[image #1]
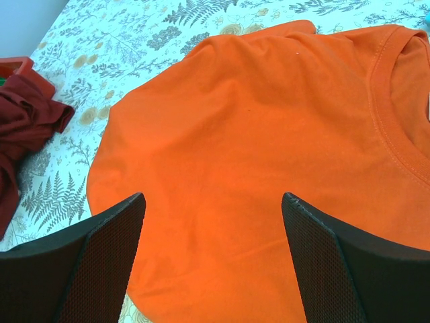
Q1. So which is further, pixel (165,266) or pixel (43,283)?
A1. pixel (165,266)

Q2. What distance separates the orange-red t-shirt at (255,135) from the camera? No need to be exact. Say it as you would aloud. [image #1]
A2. thirty-one centimetres

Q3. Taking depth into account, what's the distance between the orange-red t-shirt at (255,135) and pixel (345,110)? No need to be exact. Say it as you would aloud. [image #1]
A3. ten centimetres

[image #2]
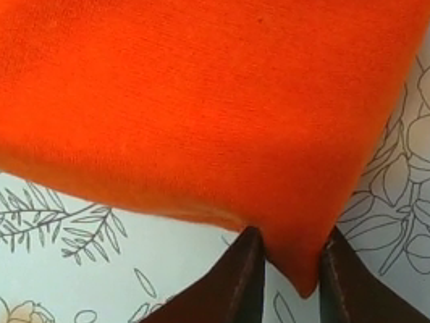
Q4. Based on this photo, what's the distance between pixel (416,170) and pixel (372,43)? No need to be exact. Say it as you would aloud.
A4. three centimetres

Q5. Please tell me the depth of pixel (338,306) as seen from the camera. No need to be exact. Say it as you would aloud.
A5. nine centimetres

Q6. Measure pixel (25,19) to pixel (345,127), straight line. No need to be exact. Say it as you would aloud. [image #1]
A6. eighty-seven centimetres

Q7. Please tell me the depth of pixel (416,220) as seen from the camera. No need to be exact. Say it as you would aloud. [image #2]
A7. fourteen centimetres

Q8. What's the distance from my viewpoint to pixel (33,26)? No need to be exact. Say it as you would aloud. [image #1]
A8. seventy-four centimetres

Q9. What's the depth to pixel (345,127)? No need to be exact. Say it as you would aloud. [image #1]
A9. twenty-seven centimetres

